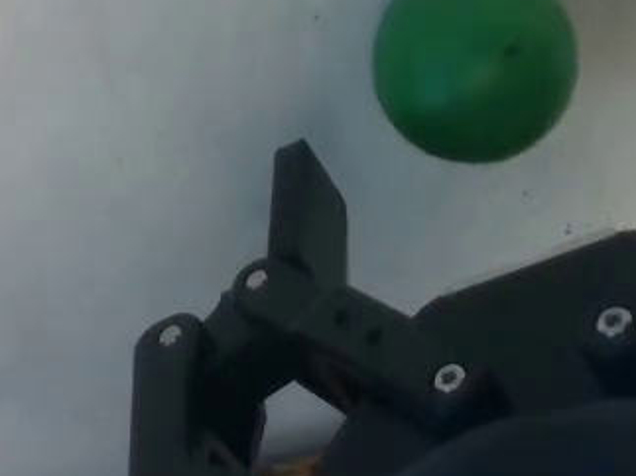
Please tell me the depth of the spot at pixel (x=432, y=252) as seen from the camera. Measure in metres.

0.328 m.

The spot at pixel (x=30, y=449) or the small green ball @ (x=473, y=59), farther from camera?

The spot at pixel (x=30, y=449).

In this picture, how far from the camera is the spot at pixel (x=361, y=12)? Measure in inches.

10.8 in.

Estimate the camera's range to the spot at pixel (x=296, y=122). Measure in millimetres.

297 mm.

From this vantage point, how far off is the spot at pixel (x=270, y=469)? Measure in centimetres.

39.6 cm.

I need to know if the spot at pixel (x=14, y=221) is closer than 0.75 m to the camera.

Yes.

